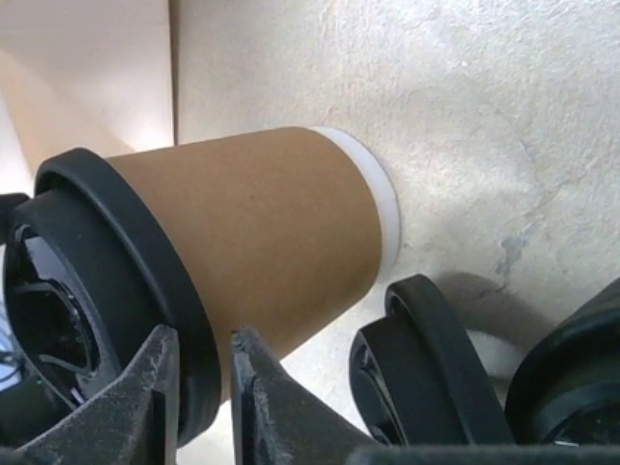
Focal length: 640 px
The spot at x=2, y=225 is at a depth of 0.173m.
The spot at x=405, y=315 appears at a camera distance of 0.176m.
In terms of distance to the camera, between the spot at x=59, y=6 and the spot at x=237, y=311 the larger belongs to the spot at x=59, y=6.
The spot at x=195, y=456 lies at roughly 0.402m from the camera.
